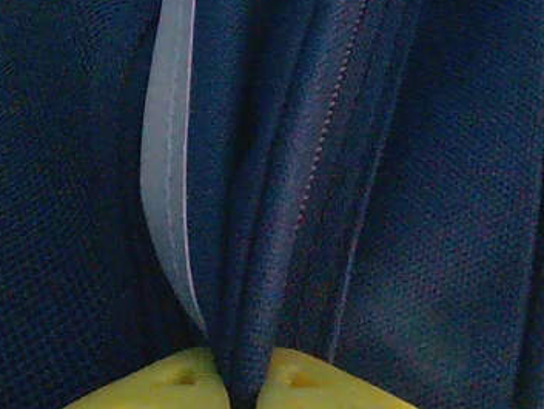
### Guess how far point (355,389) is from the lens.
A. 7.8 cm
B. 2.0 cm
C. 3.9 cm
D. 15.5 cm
A. 7.8 cm

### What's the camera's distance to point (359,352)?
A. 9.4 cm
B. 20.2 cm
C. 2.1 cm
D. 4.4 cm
A. 9.4 cm

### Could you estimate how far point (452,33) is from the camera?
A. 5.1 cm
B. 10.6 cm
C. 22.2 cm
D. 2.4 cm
B. 10.6 cm

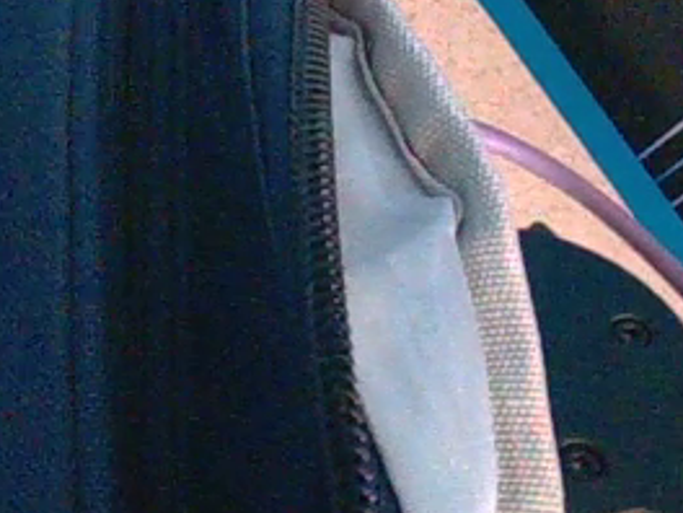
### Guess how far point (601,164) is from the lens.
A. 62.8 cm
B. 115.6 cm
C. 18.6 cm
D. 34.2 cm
A. 62.8 cm

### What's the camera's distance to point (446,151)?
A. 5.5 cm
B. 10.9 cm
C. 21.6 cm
B. 10.9 cm

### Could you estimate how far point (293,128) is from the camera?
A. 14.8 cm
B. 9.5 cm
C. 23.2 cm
B. 9.5 cm

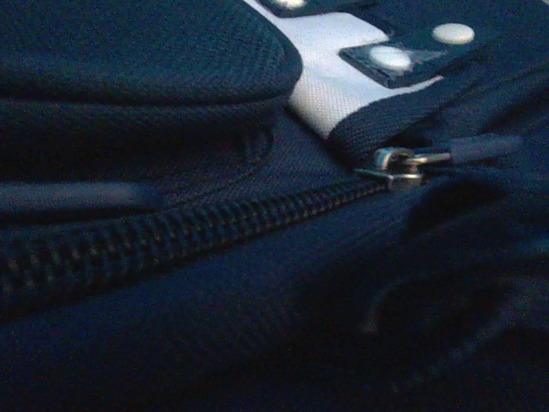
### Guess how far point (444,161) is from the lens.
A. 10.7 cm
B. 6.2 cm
A. 10.7 cm

